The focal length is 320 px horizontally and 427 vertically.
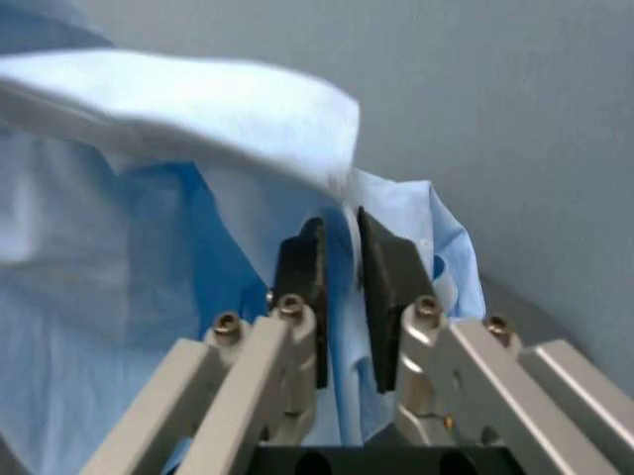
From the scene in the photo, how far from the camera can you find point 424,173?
21.38 inches

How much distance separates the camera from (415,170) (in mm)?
550

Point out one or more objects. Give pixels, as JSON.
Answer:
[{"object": "fabric", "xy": [198, 110]}]

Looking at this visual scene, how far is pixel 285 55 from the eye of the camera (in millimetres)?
570

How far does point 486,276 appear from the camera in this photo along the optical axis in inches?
22.45

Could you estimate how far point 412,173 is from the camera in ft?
1.81
